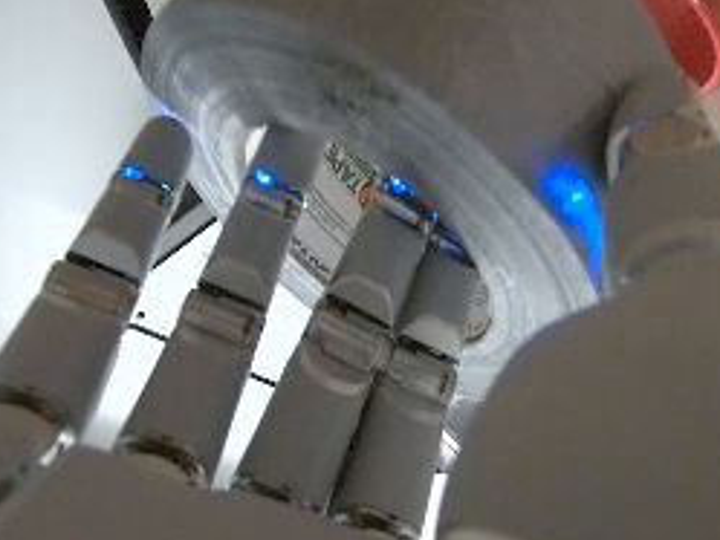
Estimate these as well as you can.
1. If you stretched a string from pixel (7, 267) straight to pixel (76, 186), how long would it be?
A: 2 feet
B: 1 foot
B
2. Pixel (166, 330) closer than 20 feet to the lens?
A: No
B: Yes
B
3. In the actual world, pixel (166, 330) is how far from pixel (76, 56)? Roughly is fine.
3 feet
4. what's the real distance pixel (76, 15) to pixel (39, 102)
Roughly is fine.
1 foot
